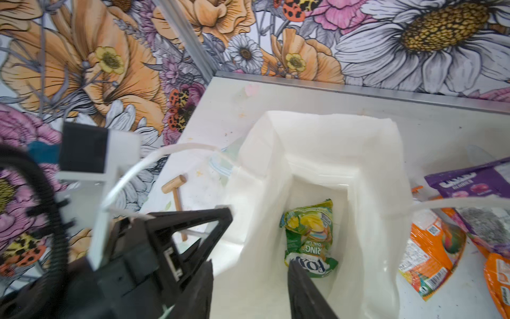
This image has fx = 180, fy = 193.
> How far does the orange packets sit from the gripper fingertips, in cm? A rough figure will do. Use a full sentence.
Distance from the claw tips to the orange packets is estimated at 36cm.
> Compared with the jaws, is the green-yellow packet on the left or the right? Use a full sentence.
To reach the green-yellow packet, the hand has to go right.
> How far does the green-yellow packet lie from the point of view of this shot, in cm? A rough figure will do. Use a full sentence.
The camera is separated from the green-yellow packet by 34cm.
